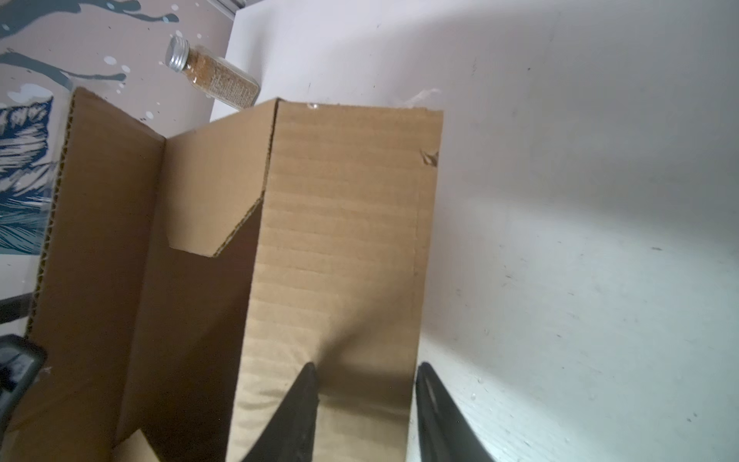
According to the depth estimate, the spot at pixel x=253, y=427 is 9.4 centimetres from the camera.
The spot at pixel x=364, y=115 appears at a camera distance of 9.6 centimetres.
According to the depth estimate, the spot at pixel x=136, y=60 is 47.4 centimetres from the camera.
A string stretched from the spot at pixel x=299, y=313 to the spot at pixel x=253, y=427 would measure 4.2 centimetres.
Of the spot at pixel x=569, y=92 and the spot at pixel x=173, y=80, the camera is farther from the spot at pixel x=173, y=80.
